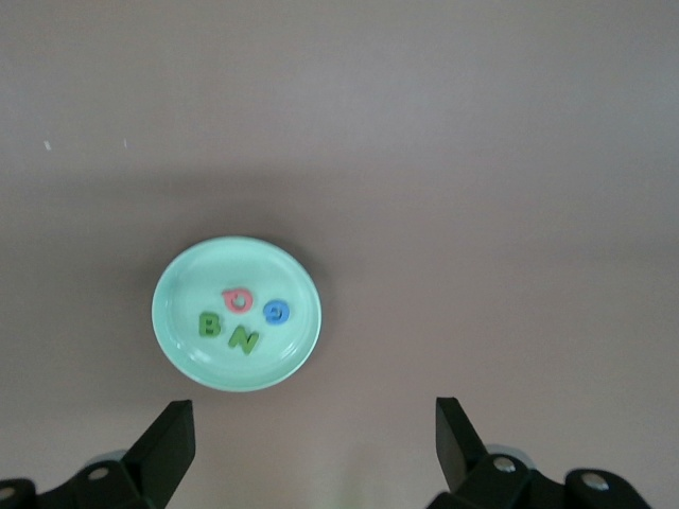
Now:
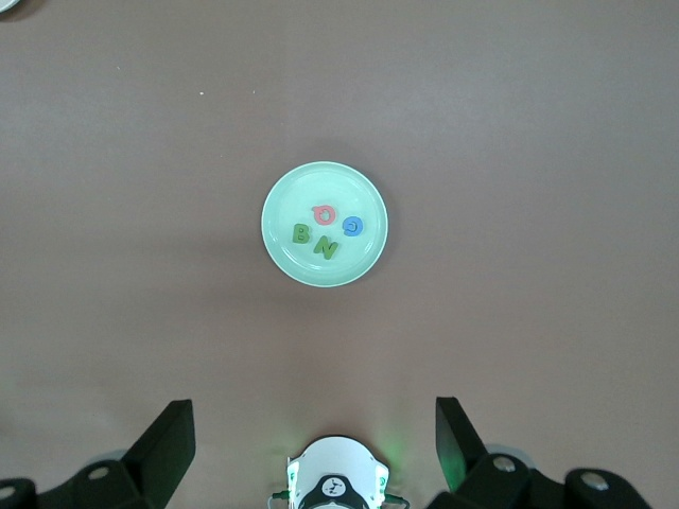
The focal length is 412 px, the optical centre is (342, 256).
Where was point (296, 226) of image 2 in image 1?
[202, 316]
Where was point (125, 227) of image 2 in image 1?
out of view
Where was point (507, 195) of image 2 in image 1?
[468, 262]
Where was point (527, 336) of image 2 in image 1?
[495, 417]
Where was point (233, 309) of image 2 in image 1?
[130, 420]
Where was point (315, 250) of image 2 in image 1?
[230, 344]
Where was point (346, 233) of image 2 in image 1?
[268, 321]
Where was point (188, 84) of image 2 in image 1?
[23, 135]
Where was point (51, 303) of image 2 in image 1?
out of view
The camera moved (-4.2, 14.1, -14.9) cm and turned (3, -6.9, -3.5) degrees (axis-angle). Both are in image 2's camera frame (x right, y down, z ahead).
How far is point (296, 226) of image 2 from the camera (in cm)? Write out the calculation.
In image 1: (202, 316)
Lens distortion: small
Without the rotation = (202, 316) rotated by (-3, 6.9, 3.5) degrees = (251, 329)
Shift in y = 329 − 226 = 103 px
Pixels from centre = 329 − 256 = 73 px
Depth = (focal length × move down − pixels from centre × move ahead) ÷ shift = (412 × 14.1 − 73 × (-14.9)) ÷ 103 = (5809.2 − (-1087.7)) ÷ 103 = 6896.9 ÷ 103 = 67.0 cm
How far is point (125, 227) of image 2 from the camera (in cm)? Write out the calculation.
In image 1: out of view, so can't triangulate
Estimated depth ≈ 68.6 cm
